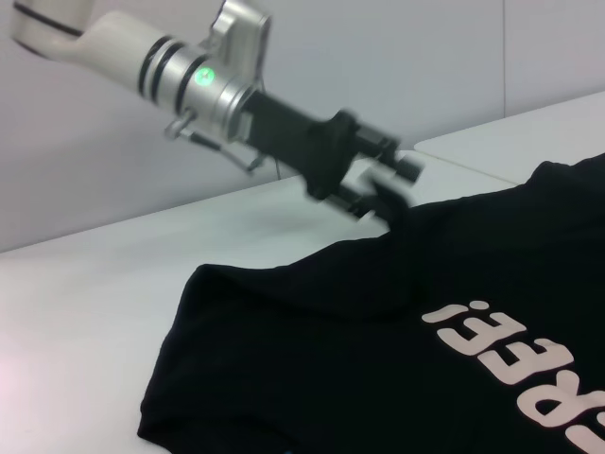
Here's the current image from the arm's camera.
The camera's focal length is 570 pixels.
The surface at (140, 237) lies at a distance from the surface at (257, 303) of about 270 millimetres.
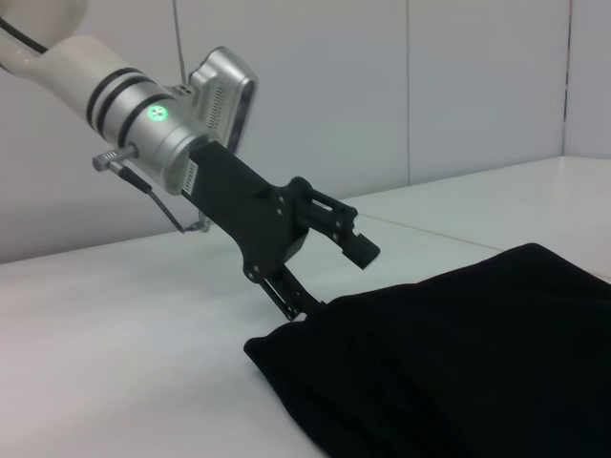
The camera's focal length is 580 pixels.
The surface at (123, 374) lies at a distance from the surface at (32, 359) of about 84 millimetres.
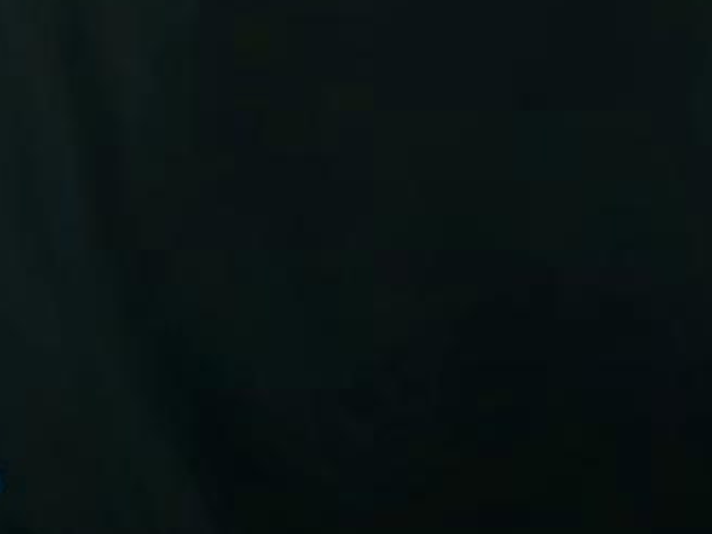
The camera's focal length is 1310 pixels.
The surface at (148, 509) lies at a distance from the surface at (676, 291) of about 123 millimetres.
